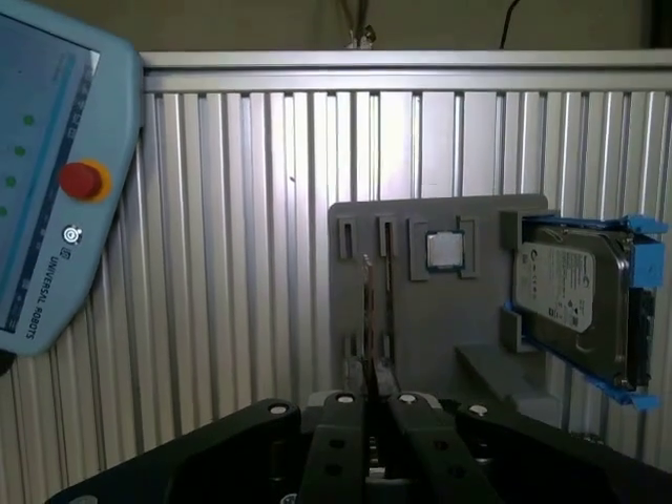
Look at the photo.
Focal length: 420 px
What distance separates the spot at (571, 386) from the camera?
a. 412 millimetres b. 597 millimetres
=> a
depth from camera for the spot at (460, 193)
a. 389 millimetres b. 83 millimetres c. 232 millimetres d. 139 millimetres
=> a
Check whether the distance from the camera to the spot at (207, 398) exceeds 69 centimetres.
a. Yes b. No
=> b
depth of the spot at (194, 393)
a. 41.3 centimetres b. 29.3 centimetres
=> a
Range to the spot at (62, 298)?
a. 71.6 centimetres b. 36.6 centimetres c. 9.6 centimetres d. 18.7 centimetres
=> b
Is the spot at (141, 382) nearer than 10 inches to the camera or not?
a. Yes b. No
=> b
